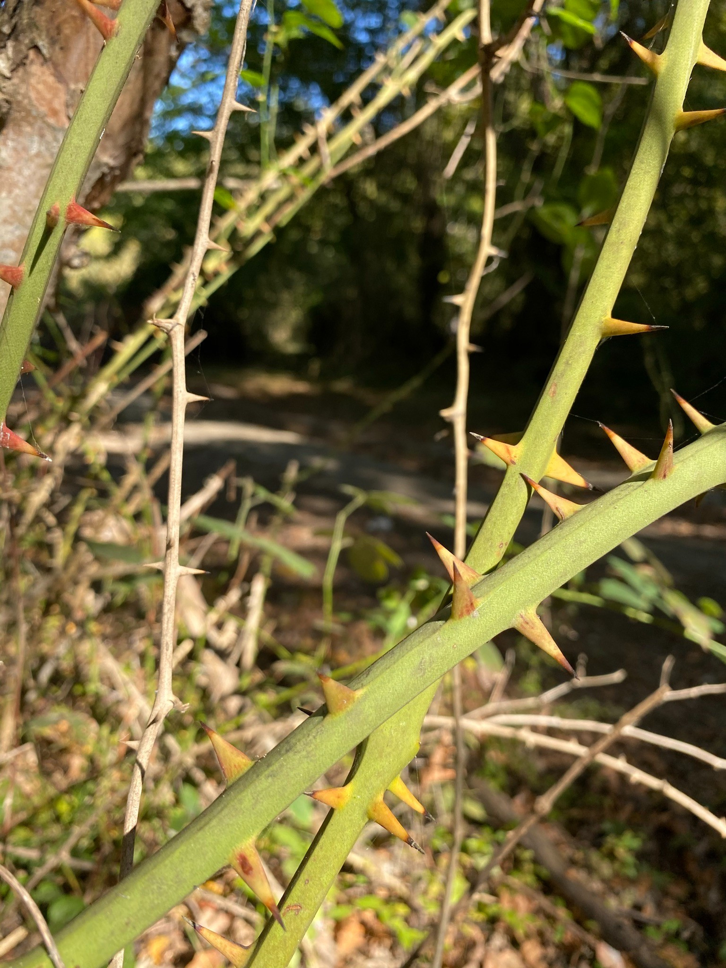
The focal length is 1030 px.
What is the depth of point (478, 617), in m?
0.267
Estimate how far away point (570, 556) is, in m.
0.268
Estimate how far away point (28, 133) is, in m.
0.353
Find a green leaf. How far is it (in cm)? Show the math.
Location: (257, 543)
Edge pixels: (196, 516), (315, 571)
Span in pixels = √((315 - 196)² + (571 - 516)²) = 131 px
True span ≈ 9.0 cm
Depth = focal length · true span / span in pixels = 1030 · 9.0 / 131 = 70.8 cm
